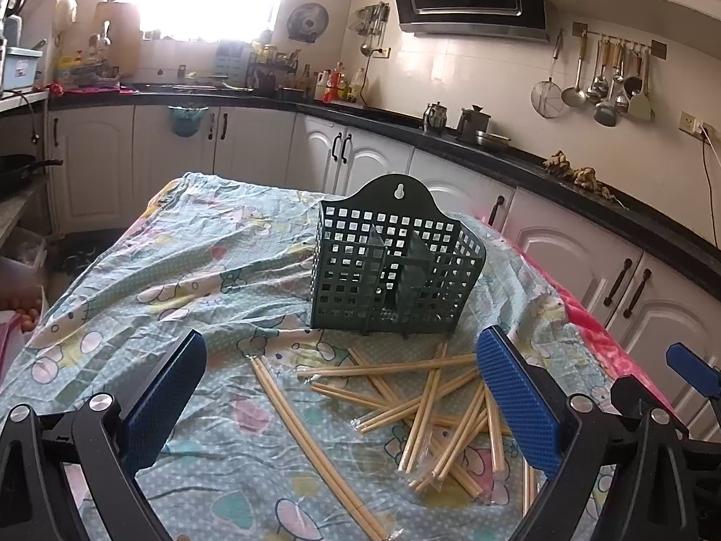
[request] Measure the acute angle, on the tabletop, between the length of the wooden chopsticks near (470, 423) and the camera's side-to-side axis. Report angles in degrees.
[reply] 55
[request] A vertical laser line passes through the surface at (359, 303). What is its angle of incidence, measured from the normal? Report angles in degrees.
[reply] 90
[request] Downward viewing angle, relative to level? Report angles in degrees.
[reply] 29
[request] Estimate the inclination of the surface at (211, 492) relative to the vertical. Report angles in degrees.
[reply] 90
